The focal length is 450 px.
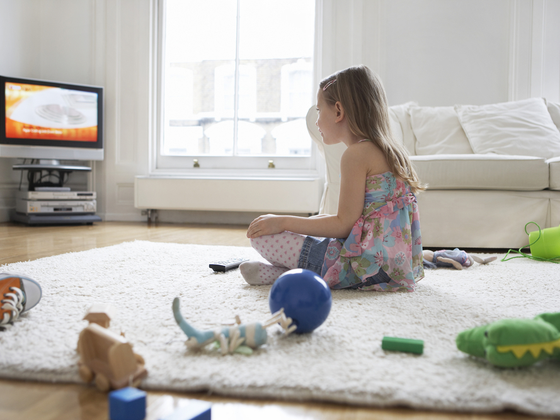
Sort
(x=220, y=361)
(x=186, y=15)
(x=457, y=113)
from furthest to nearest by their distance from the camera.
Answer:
(x=186, y=15), (x=457, y=113), (x=220, y=361)

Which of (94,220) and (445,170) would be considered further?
(94,220)

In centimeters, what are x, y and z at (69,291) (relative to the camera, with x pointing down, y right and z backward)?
(21, -53, -113)

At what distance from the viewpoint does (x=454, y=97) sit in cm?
327

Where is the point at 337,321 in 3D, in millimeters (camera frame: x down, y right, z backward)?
(219, 114, -875)

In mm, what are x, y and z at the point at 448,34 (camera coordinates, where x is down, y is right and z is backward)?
(-1290, 1239, -3261)

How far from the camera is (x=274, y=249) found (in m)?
1.21

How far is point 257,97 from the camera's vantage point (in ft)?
11.9

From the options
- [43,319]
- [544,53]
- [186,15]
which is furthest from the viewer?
[186,15]

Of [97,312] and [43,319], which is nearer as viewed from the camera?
[97,312]

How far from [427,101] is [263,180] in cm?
136

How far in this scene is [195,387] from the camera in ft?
1.98

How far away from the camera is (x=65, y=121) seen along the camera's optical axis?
3.37 metres

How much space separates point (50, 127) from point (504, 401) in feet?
11.5

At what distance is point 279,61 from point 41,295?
3053 mm

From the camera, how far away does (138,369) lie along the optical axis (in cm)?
62

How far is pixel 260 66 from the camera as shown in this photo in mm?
3636

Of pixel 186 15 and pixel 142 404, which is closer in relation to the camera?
pixel 142 404

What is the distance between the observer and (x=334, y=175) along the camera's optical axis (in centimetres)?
213

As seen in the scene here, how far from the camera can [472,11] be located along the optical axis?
322 cm

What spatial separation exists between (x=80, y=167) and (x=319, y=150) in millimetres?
2023

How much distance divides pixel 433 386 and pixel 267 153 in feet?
10.3

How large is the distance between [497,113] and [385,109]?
5.25ft
